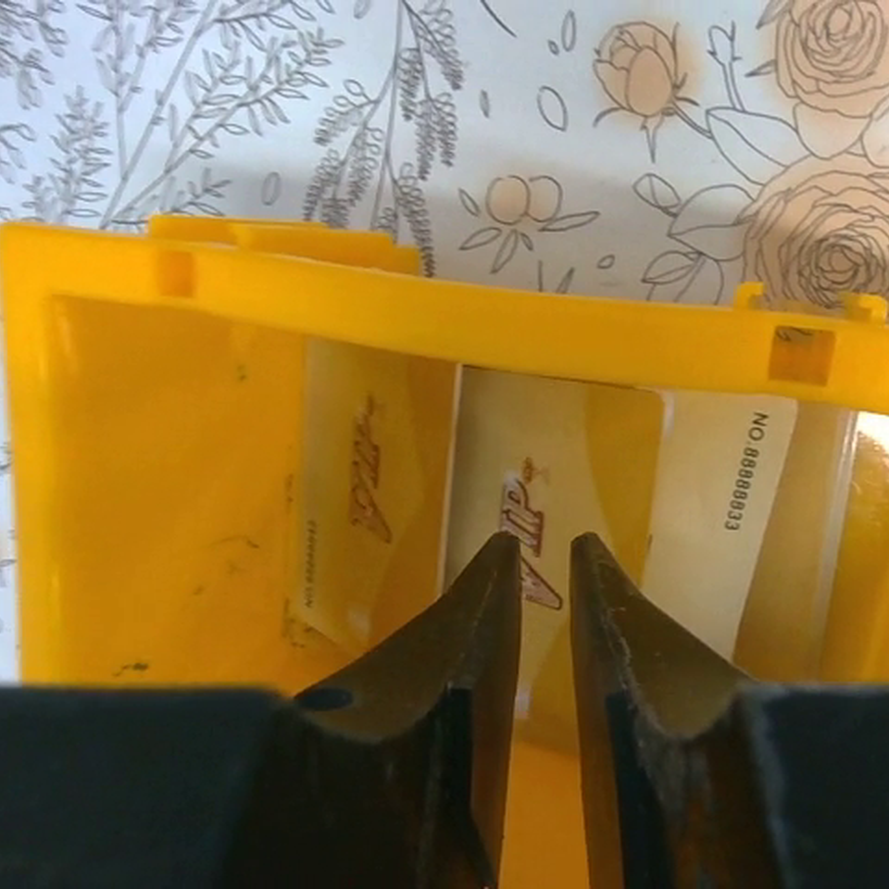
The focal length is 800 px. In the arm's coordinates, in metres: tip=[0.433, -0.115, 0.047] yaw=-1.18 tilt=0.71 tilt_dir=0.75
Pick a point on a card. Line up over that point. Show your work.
Card: at (560, 436)
Going straight down, the gripper lands at: (582, 511)
Offset right in the image ≈ -0.005 m
Offset up in the image ≈ 0.016 m
Image right, in the arm's axes = (cos(yaw), sin(yaw)) = (cos(-1.18), sin(-1.18)) = (0.381, -0.925)
Image up, in the arm's axes = (-sin(yaw), cos(yaw)) = (0.925, 0.381)
Move = offset right * image right + offset up * image up = -0.005 * (0.381, -0.925) + 0.016 * (0.925, 0.381) = (0.013, 0.011) m
Goal = tip + move = (0.433, -0.115) + (0.013, 0.011) = (0.446, -0.104) m
Length of the move = sqrt(0.013^2 + 0.011^2) = 0.017 m
Lined up before the move (within 0.02 m)? 0.017 < 0.02, so yes
